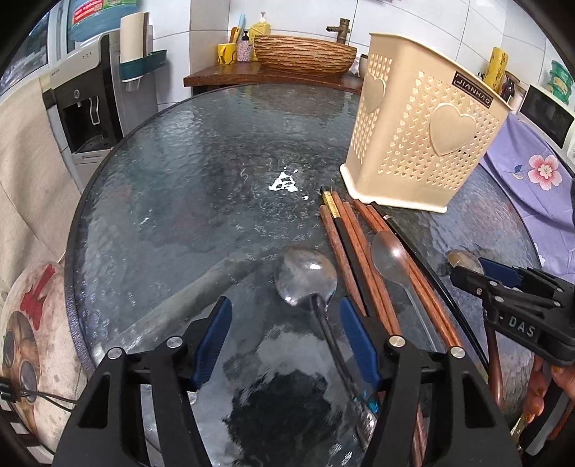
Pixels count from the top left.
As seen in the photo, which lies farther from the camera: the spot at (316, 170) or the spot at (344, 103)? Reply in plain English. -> The spot at (344, 103) lies farther out.
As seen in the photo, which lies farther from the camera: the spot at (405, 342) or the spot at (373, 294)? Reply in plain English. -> The spot at (373, 294) lies farther out.
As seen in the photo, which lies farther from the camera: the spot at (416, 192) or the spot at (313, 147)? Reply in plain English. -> The spot at (313, 147) lies farther out.
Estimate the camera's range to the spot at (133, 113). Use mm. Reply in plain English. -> 527mm, roughly.
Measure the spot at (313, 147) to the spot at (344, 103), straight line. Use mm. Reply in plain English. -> Looks like 266mm.
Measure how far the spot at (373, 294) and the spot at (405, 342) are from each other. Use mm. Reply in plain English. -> approx 70mm
